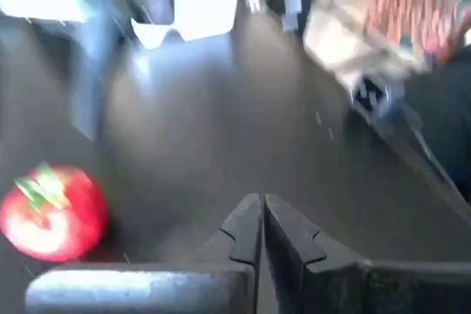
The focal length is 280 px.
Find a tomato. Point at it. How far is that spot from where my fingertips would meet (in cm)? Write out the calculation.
Where the fingertips would meet: pixel (264, 208), depth ≈ 11.0 cm
Tomato: pixel (53, 208), depth ≈ 19.8 cm
Ahead = object depth − fingertip depth = 19.8 − 11.0 = 8.8 cm
Right of the fingertips ≈ -14.0 cm
Down from the fingertips ≈ 1.5 cm
Straight-line distance = √(ahead² + right² + down²) = √(8.8² + (-14.0)² + 1.5²) = 16.6 cm
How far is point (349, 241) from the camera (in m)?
0.253
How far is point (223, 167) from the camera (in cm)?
29.7
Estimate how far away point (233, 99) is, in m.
0.361
